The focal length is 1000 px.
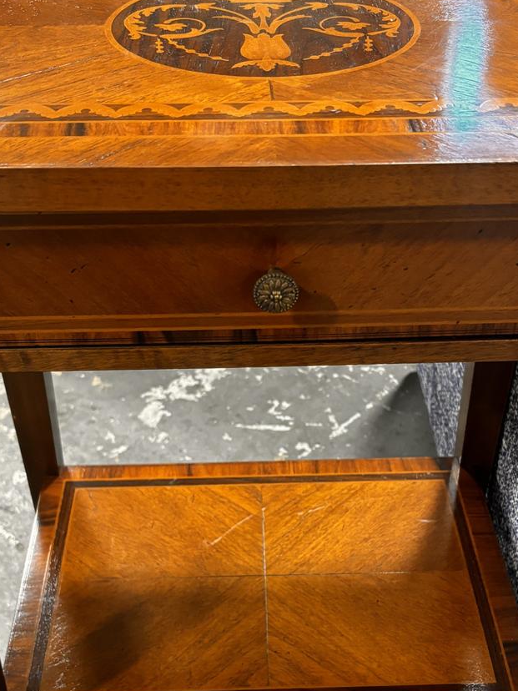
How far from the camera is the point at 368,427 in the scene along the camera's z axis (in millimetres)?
1568

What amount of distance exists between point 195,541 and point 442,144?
2.10ft

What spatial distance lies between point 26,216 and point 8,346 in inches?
3.6

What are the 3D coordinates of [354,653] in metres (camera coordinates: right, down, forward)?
(0.09, 0.29, 0.93)

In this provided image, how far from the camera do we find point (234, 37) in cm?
73

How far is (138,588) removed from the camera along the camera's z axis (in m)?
1.03

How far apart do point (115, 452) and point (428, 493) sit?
1.84 ft

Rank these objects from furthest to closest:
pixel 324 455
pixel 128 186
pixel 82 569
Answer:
pixel 324 455 > pixel 82 569 > pixel 128 186

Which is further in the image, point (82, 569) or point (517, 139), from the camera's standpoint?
point (82, 569)

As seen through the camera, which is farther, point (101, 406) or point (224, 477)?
point (101, 406)

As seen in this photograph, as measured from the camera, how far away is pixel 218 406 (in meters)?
1.63

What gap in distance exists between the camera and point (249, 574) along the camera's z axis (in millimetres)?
1047

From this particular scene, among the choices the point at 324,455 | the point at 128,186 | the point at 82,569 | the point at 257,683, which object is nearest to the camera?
the point at 128,186

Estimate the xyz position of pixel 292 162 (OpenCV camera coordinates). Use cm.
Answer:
(2, -10, 56)

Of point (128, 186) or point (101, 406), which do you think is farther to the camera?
point (101, 406)

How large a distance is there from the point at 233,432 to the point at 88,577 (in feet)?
1.81

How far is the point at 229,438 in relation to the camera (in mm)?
1558

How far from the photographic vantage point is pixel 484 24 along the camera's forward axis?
2.46 feet

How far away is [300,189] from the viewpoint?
56 centimetres

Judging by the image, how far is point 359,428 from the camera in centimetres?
157

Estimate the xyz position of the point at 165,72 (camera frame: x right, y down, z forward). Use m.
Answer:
(-0.06, -0.18, 0.68)

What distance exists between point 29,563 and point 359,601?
357 mm

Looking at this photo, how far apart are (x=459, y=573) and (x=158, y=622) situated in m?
0.32
